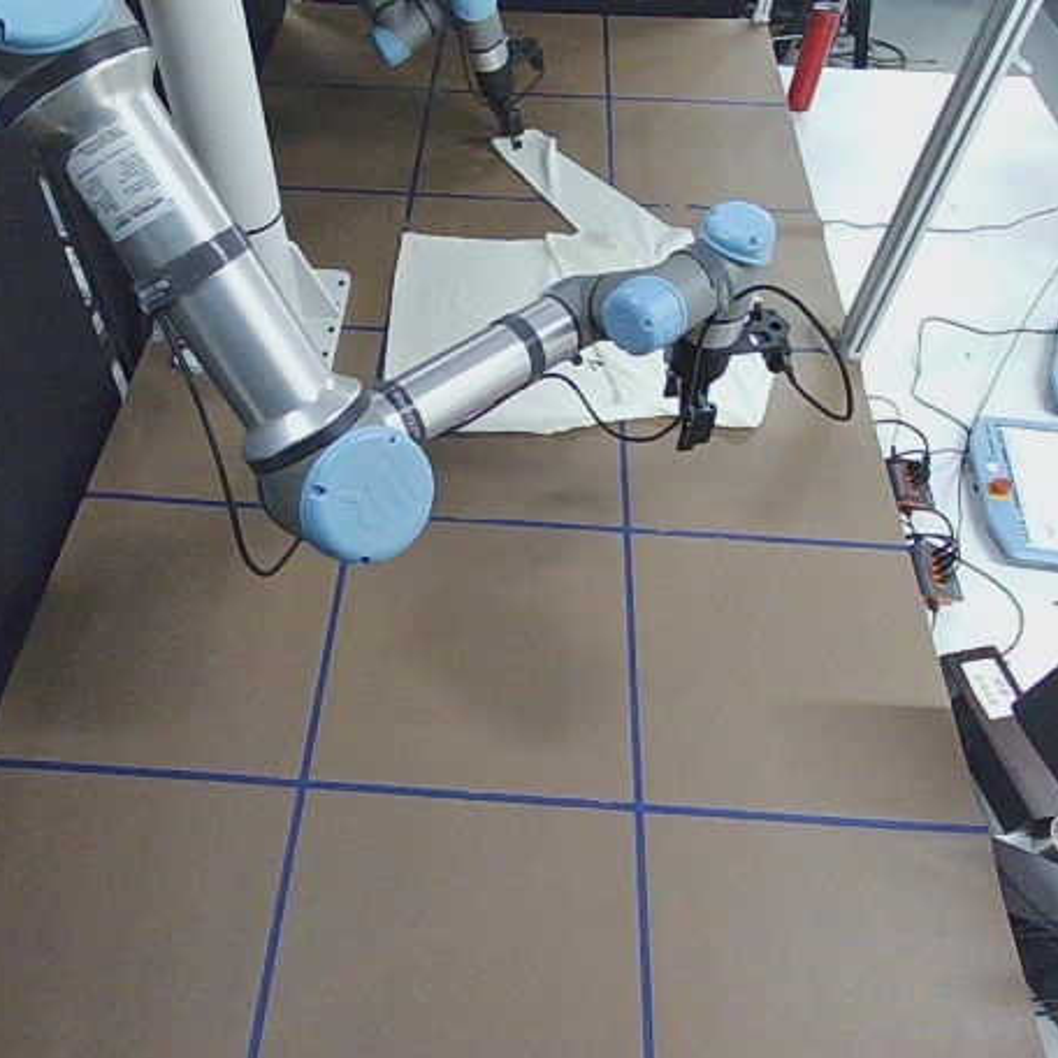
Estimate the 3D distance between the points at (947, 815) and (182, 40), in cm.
129.9
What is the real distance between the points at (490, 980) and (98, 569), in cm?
74.1
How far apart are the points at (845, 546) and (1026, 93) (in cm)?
170.8
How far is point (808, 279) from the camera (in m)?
1.558
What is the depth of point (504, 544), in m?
1.222
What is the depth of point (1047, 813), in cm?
104.8
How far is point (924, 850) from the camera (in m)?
0.974
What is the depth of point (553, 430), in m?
1.340
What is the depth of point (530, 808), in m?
1.003
